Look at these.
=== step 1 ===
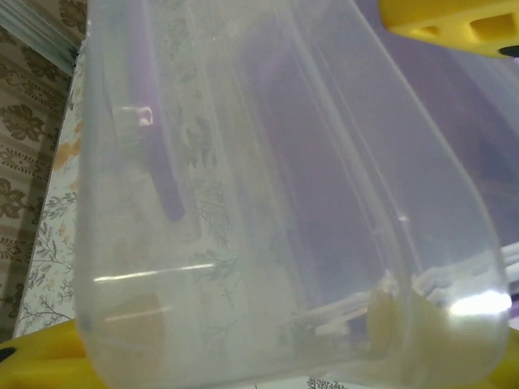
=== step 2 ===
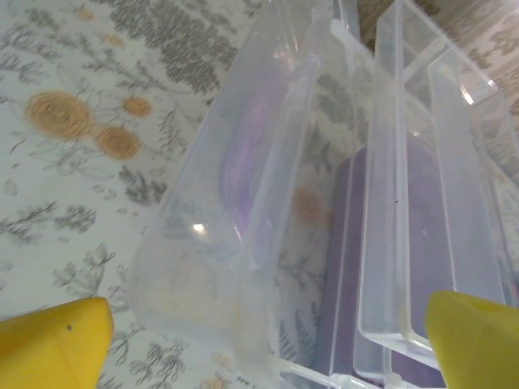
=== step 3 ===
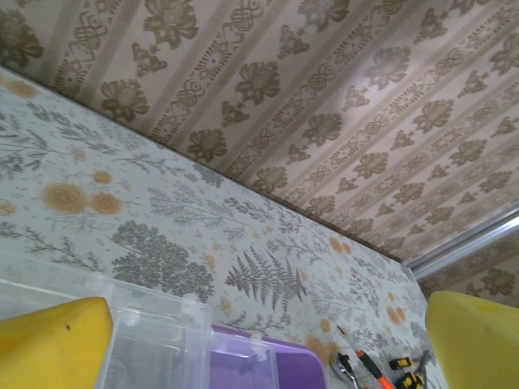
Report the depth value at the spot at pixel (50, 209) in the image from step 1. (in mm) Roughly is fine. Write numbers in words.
Four hundred thirty-five millimetres.
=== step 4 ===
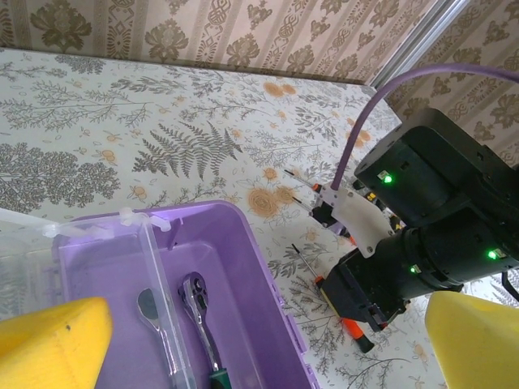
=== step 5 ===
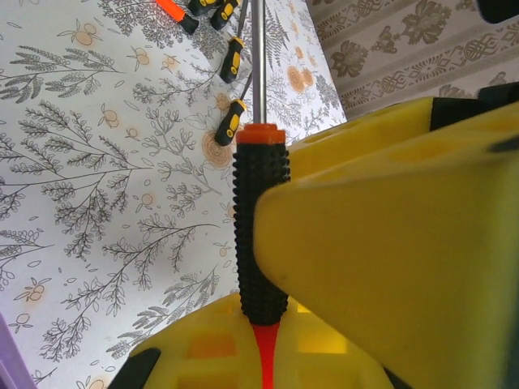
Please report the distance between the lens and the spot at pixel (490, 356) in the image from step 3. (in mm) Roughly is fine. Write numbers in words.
Sixty-eight millimetres.
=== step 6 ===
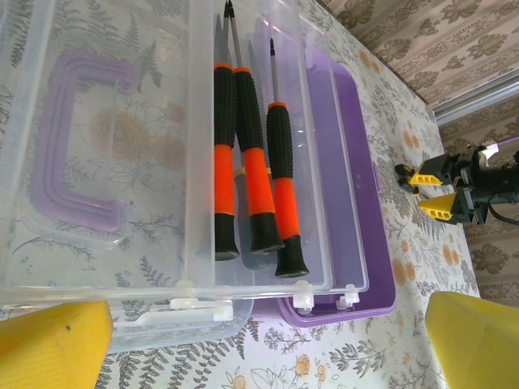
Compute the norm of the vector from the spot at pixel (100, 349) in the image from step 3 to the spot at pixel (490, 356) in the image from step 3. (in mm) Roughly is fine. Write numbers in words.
Ninety-nine millimetres.
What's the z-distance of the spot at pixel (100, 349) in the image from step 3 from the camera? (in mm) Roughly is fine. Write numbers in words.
Ninety millimetres.
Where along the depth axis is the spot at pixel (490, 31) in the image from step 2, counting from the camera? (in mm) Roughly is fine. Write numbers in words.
Five hundred eleven millimetres.
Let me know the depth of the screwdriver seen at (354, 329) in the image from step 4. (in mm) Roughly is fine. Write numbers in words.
Three hundred fifty-three millimetres.
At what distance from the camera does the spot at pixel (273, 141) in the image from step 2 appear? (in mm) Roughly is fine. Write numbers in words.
Three hundred twenty-four millimetres.
